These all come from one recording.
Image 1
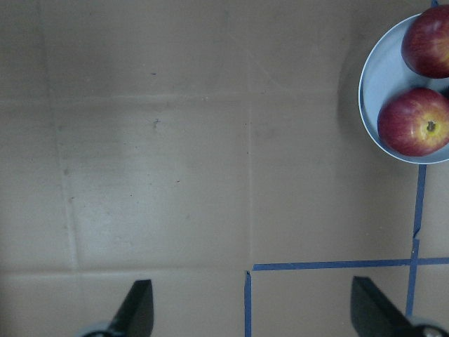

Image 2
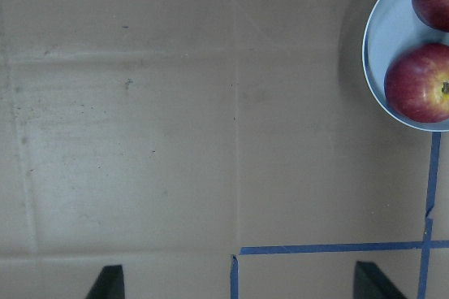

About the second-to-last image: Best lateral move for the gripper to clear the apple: left.
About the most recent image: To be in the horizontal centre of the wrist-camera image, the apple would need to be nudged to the left.
